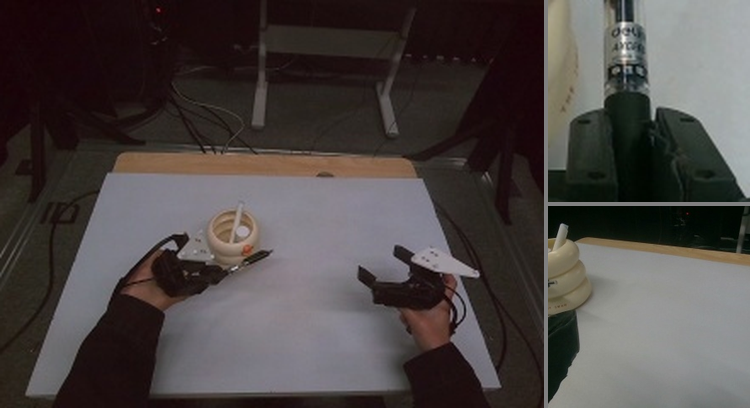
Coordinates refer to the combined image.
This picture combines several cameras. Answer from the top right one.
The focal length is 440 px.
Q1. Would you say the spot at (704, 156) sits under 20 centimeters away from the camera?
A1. yes

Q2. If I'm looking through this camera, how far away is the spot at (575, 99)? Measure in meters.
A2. The depth is 0.192 meters.

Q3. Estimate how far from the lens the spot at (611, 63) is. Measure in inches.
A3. That's 3.8 inches.

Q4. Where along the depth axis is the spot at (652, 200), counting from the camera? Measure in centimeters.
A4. I'd say 8.9 centimeters.

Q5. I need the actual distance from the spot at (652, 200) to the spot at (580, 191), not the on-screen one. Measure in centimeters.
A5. Close to 2.1 centimeters.

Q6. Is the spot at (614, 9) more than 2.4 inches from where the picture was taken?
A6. yes

